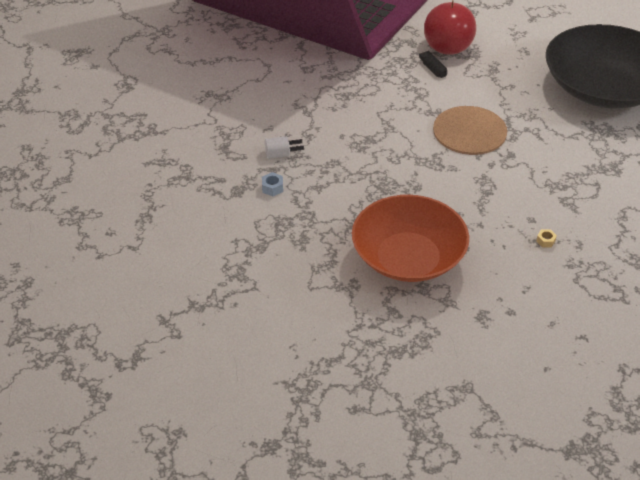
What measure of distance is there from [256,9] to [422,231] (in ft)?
1.552

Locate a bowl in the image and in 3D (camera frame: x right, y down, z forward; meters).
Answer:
(410,237), at (0.105, -0.003, 1.136)

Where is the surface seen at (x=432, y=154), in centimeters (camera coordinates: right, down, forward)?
(14.3, -10.9, 124.5)

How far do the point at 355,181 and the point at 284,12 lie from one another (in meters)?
0.312

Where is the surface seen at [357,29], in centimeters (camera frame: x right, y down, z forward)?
(5.0, -28.2, 131.3)

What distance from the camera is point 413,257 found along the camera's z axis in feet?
3.654

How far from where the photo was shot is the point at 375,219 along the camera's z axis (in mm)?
1133

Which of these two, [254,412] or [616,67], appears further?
[616,67]

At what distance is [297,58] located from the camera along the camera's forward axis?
4.568 feet

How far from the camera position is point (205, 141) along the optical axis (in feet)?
4.154

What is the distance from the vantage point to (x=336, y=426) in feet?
3.154

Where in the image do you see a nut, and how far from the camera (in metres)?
(272, 180), 1.204 metres

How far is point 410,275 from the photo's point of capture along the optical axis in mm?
1095

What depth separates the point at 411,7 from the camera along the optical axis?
4.790 feet

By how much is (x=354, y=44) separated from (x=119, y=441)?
2.192ft

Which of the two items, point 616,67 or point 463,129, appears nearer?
point 463,129

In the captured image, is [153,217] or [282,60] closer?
[153,217]

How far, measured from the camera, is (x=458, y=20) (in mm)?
1346

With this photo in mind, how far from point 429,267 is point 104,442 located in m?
0.401
